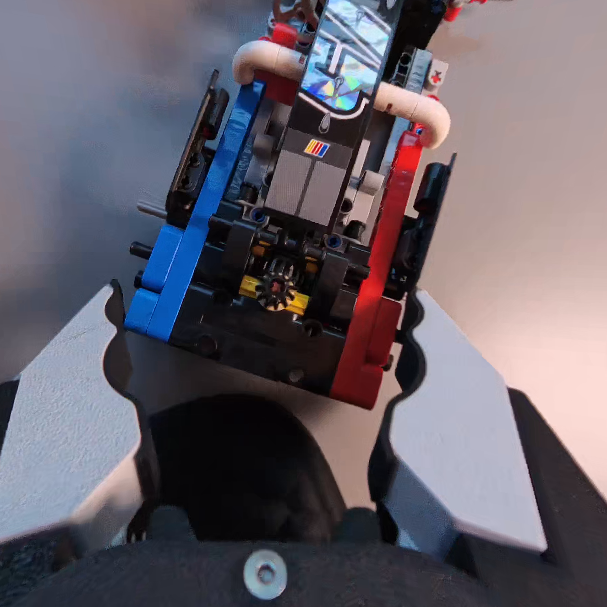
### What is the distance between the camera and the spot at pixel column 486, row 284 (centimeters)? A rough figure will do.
19 centimeters.

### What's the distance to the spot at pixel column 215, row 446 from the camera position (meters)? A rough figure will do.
0.14 meters.

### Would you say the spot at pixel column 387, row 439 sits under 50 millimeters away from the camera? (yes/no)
No.

